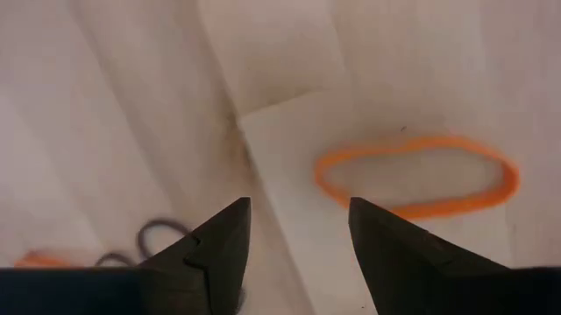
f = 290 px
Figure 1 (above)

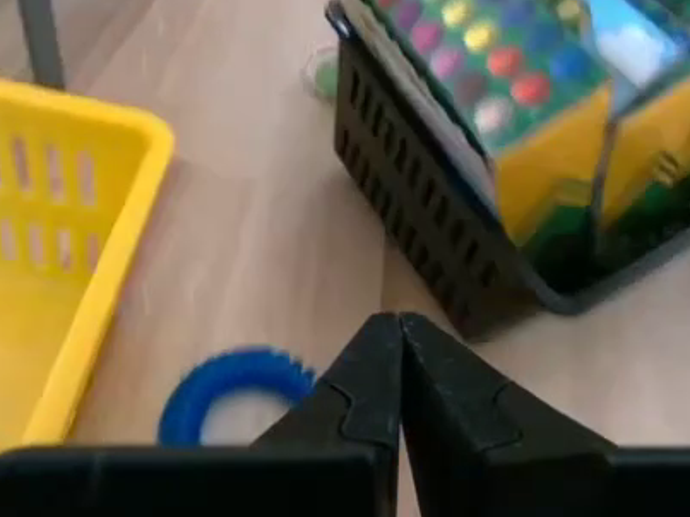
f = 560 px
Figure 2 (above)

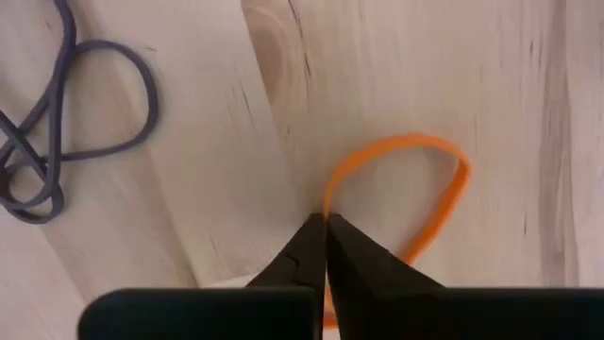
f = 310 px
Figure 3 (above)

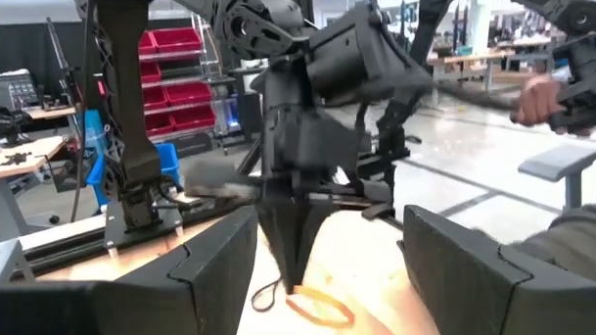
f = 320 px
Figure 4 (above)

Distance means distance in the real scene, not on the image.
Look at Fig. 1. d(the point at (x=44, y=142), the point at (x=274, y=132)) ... 10.8 centimetres.
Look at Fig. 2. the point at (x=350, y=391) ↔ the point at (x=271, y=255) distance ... 10.9 centimetres.
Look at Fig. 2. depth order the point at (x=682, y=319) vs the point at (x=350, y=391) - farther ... The point at (x=682, y=319).
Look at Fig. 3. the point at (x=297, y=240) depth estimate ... 8.2 centimetres.
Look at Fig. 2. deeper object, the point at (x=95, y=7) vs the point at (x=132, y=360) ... The point at (x=95, y=7).
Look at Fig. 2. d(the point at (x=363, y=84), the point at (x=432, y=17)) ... 3.5 centimetres.
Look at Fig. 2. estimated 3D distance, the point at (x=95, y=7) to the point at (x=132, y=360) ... 16.7 centimetres.
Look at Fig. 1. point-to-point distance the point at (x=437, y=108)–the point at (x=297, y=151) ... 5.5 centimetres.
